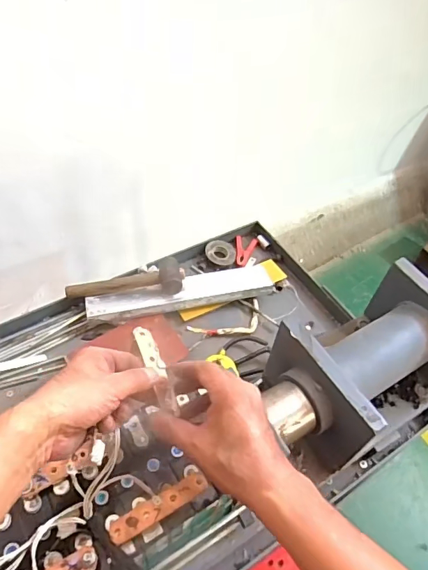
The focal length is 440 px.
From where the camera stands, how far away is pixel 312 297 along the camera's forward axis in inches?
40.61

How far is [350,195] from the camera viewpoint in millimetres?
2072

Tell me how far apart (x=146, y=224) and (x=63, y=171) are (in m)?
0.333

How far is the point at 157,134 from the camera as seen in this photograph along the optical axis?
4.917 feet

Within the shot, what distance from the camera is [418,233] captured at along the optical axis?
2269mm

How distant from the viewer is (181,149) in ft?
5.189

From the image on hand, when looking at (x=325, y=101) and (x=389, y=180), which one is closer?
(x=325, y=101)

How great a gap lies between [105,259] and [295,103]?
954 millimetres

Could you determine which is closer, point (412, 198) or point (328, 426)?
point (328, 426)

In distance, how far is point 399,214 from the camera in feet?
7.298

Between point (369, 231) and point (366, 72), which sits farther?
point (369, 231)

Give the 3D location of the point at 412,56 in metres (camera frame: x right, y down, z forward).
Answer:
(0.791, -0.913, 1.768)

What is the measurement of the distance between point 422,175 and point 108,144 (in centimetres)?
165.5

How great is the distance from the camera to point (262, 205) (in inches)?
72.40

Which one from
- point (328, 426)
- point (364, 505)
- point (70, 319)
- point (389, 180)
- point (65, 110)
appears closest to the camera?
point (328, 426)

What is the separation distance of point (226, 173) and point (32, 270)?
2.609ft

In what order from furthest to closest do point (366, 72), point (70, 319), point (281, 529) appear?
point (366, 72) → point (70, 319) → point (281, 529)

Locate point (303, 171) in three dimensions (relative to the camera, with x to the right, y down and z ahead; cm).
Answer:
(38.2, -48.3, 189.0)

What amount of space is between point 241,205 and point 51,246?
75.9 cm

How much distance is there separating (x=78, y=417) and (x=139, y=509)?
5.78 inches

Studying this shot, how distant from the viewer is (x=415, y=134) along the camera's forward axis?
6.737ft

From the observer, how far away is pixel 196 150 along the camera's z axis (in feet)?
5.308

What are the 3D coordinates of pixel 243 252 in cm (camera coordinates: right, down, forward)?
(7.3, -8.0, 109.3)
